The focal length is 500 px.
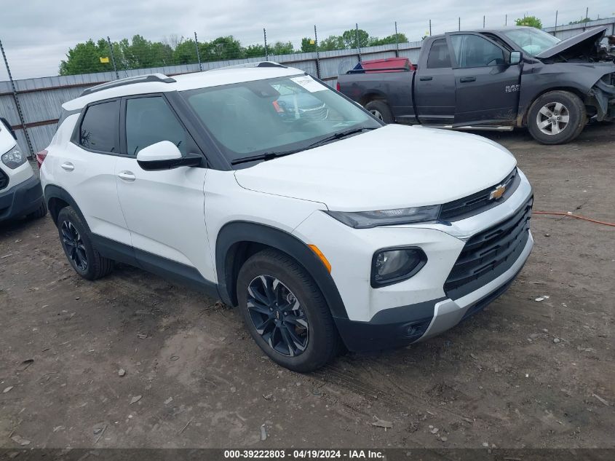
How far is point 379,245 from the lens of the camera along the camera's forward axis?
244 centimetres

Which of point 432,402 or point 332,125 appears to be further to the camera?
point 332,125

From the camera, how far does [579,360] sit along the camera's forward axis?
9.73 ft

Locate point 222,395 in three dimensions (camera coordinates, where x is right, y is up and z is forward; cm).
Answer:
(-52, -101, 305)

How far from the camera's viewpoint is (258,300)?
3137 mm

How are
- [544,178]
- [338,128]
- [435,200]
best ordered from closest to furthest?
[435,200] → [338,128] → [544,178]

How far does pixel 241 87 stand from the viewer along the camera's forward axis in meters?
3.71

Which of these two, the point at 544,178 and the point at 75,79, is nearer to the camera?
the point at 544,178

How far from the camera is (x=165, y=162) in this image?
304cm

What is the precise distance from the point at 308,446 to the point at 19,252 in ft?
17.2

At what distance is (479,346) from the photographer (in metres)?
3.21

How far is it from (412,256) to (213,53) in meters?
15.9

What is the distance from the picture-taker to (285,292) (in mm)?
2965

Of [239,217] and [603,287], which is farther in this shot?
[603,287]

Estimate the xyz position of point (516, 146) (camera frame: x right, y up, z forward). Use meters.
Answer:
(3.58, 1.43, 8.56)

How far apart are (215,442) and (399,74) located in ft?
27.1

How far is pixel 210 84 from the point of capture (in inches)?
143

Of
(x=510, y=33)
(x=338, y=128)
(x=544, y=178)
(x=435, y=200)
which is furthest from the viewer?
(x=510, y=33)

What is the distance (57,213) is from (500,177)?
170 inches

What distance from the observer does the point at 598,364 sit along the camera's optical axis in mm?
2920

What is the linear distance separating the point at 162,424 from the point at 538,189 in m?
5.22

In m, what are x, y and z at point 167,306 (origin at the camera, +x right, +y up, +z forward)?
(-1.21, -0.65, 4.31)

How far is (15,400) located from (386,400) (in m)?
2.38
